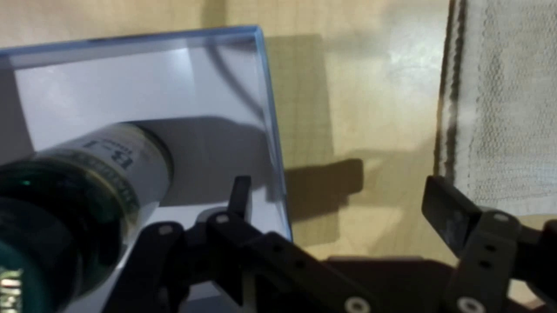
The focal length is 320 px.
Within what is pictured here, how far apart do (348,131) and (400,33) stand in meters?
0.061

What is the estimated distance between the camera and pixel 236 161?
184 millimetres

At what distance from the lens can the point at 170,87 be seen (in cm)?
16.9

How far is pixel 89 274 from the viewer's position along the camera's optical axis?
10.6 centimetres

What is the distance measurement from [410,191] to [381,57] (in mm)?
85

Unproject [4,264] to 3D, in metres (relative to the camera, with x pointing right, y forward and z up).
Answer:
(-0.071, 0.082, -0.027)

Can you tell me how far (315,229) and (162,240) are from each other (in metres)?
0.120

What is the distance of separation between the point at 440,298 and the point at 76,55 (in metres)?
0.175

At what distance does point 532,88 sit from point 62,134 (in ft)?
0.868

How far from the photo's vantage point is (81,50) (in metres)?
0.147

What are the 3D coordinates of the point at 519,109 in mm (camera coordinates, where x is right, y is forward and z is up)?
(141, 188, 28)

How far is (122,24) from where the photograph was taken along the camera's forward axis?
161 mm

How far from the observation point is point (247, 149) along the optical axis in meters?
0.182

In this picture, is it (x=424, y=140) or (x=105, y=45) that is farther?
(x=424, y=140)

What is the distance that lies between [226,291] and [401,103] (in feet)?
0.464

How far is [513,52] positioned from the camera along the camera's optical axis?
7.10 inches

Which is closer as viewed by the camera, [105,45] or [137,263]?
[137,263]

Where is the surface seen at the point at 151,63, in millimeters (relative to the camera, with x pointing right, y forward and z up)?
(-67, 165, 48)

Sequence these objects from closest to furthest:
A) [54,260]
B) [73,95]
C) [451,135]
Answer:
[54,260] → [73,95] → [451,135]

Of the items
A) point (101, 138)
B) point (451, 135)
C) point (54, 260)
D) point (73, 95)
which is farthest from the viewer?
point (451, 135)

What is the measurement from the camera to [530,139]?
0.194 meters

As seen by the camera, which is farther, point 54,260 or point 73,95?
point 73,95

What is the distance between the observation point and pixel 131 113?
6.70 inches
